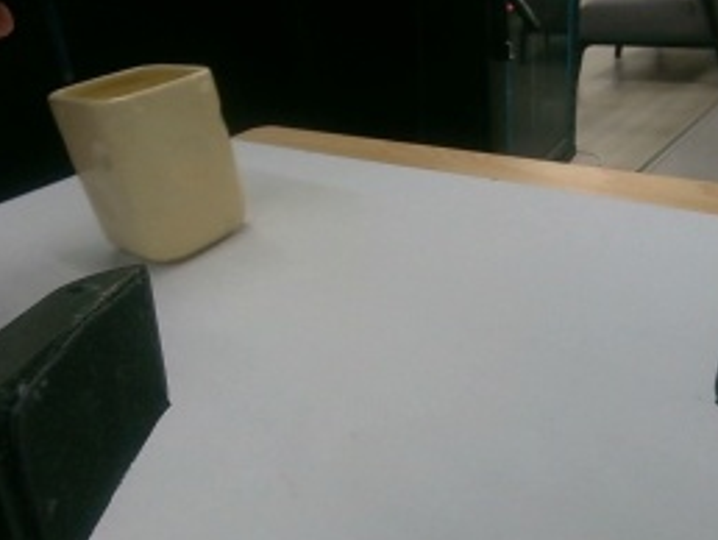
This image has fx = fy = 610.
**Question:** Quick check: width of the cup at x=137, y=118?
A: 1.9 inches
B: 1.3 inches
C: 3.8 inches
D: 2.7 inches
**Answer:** C

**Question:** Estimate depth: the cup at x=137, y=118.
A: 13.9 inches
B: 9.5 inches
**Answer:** A

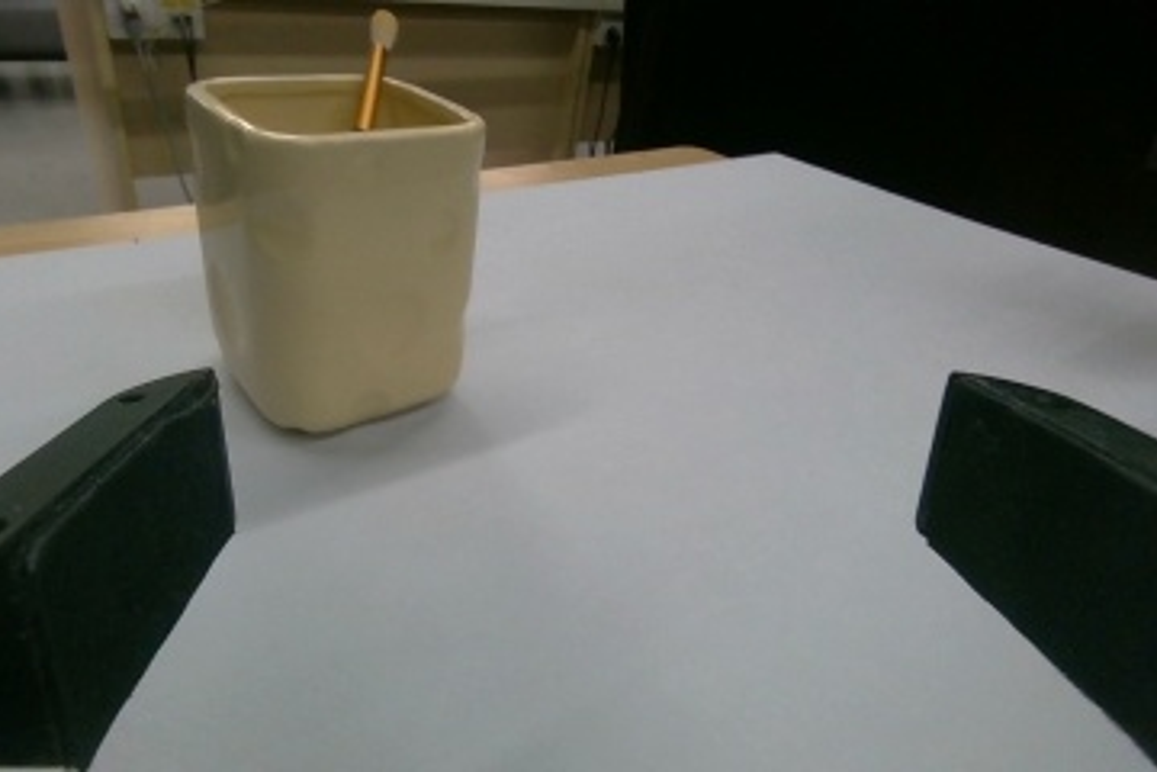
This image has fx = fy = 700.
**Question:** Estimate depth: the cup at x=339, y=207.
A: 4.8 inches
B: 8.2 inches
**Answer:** B

